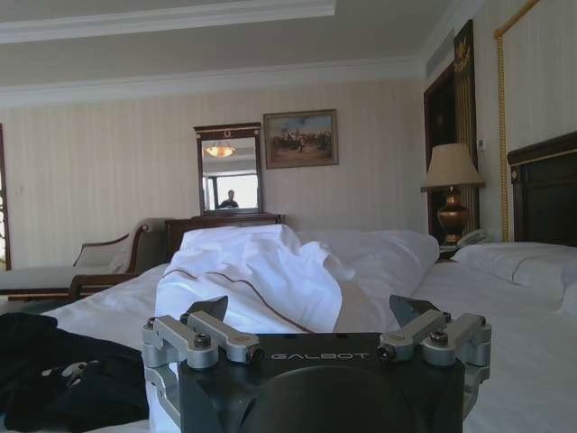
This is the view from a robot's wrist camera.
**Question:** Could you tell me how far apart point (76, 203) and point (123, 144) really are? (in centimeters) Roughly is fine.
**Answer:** 88 centimeters

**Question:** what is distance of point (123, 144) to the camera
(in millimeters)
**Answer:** 4001 millimeters

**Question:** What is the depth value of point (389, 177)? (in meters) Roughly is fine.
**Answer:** 3.82 meters

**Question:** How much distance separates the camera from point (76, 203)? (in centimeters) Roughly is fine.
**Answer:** 405 centimeters

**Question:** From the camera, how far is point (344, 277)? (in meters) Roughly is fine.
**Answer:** 0.61 meters

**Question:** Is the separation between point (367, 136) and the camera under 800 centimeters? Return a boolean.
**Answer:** true

